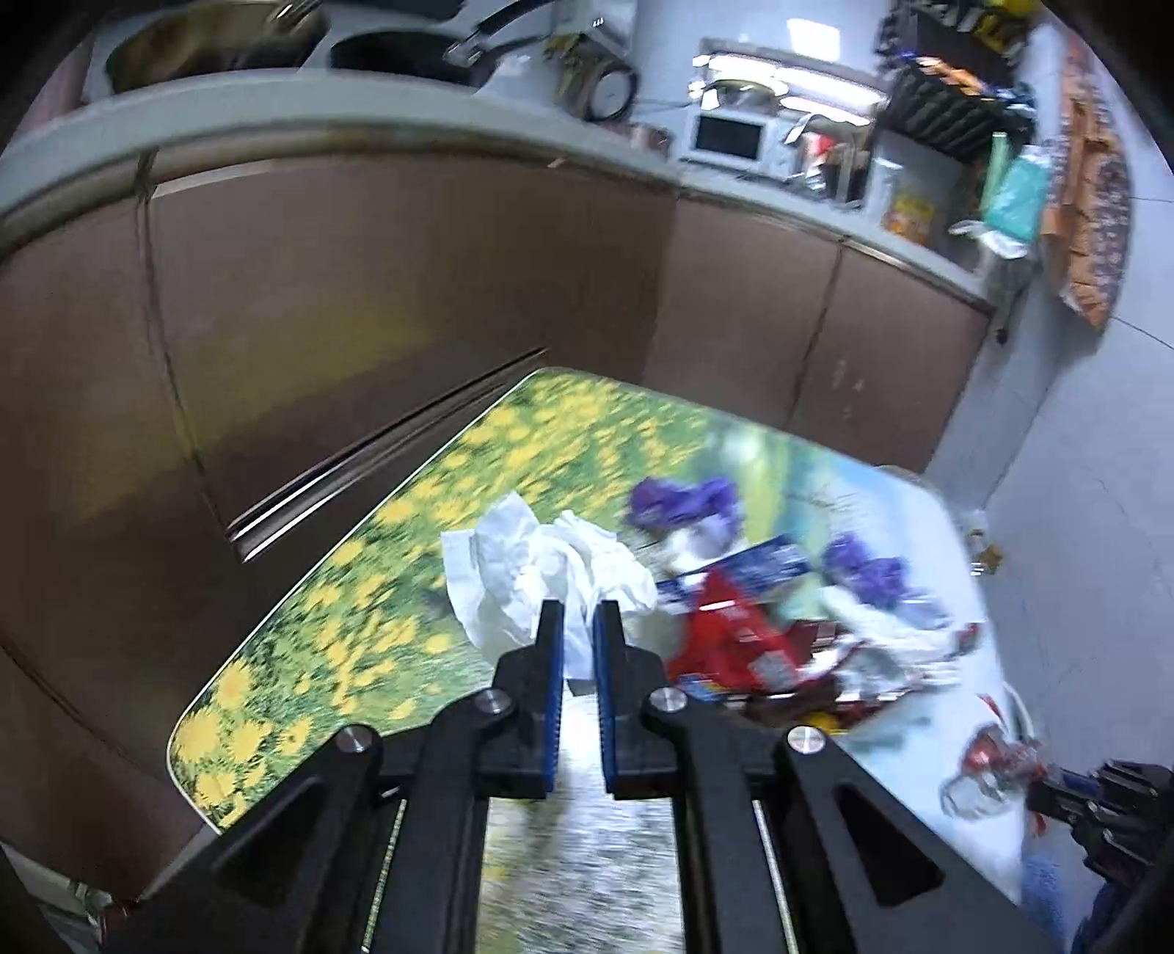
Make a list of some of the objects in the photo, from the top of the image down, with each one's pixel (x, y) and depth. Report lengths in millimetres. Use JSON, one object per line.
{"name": "white microwave", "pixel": [740, 141], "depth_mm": 1178}
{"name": "yellow food package", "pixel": [909, 216], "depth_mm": 1002}
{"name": "purple crumpled plastic", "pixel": [657, 505], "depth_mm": 346}
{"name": "purple crumpled plastic", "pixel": [880, 583], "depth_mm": 303}
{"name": "red snack wrapper", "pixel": [731, 643], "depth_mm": 209}

